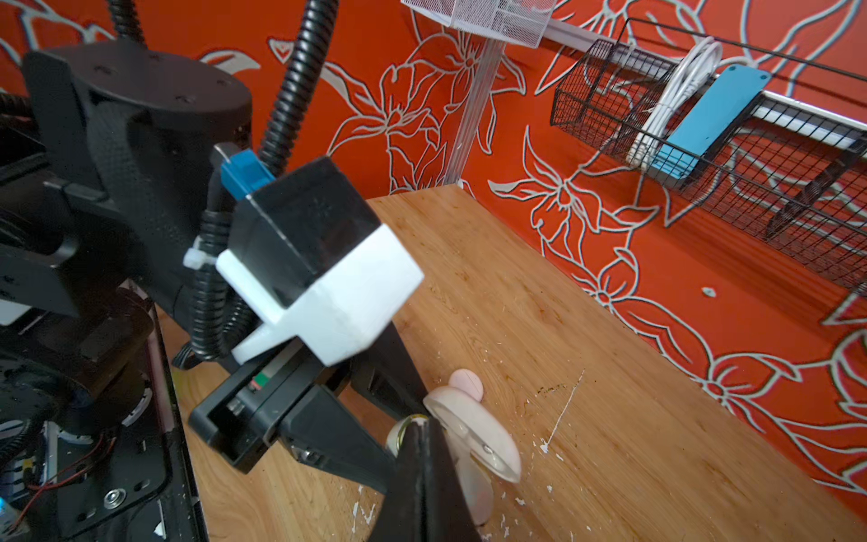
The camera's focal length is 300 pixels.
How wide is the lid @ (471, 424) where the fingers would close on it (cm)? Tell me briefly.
The lid @ (471, 424) measures 1.7 cm across.

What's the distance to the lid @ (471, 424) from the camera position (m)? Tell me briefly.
Looking through the camera, the lid @ (471, 424) is about 0.140 m away.

